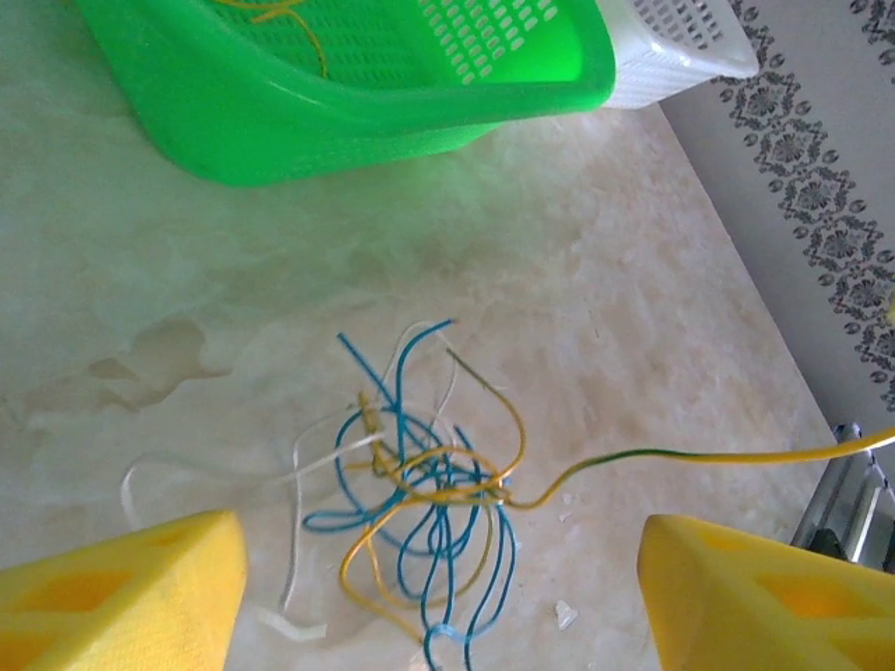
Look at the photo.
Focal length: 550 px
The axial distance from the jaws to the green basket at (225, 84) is 88mm.
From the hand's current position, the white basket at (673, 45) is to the right.
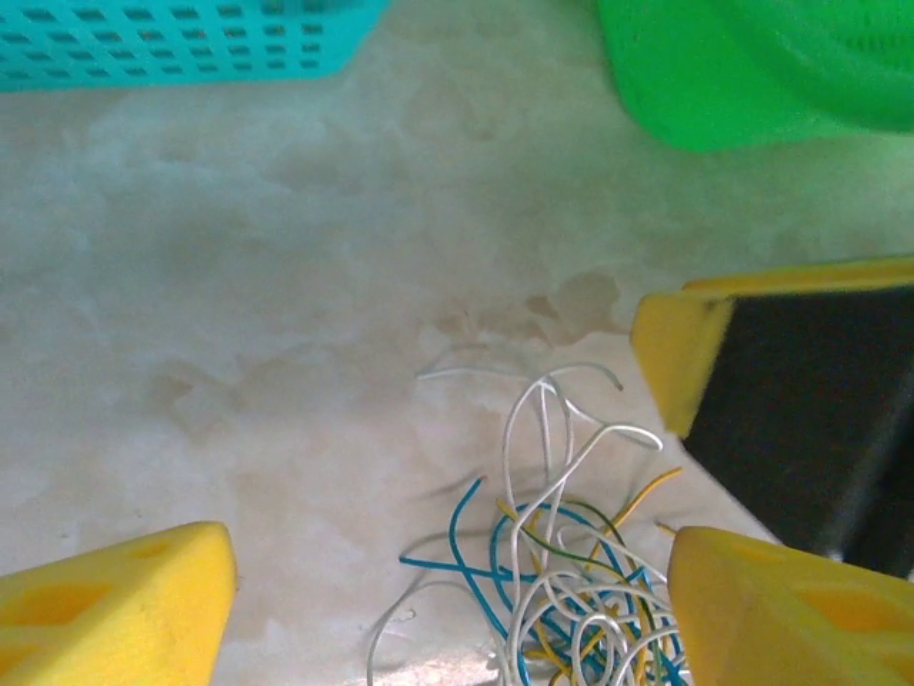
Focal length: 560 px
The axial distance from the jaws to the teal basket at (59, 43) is 95mm.
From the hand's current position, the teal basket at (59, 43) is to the left.
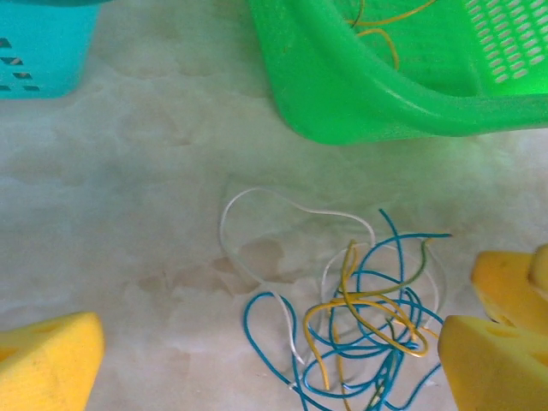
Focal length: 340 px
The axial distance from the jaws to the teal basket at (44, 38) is 51mm.
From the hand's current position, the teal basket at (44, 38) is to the left.
